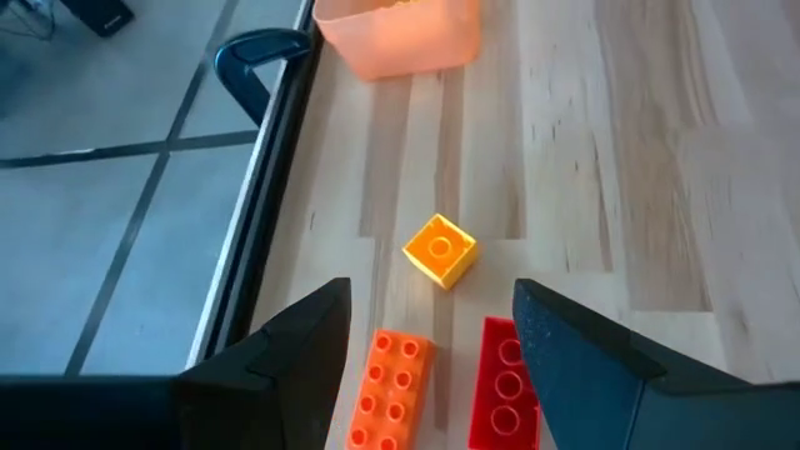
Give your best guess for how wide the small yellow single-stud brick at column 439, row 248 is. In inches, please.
The physical width of the small yellow single-stud brick at column 439, row 248 comes out to 1.4 inches.
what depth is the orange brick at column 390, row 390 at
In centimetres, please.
The orange brick at column 390, row 390 has a depth from the camera of 21.3 centimetres.
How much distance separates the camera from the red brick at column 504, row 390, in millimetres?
The camera is separated from the red brick at column 504, row 390 by 199 millimetres.
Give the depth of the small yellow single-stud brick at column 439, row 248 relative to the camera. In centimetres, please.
The distance between the lens and the small yellow single-stud brick at column 439, row 248 is 24.2 centimetres.
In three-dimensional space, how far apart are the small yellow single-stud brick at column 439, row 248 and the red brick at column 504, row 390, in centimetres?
The distance from the small yellow single-stud brick at column 439, row 248 to the red brick at column 504, row 390 is 8.6 centimetres.
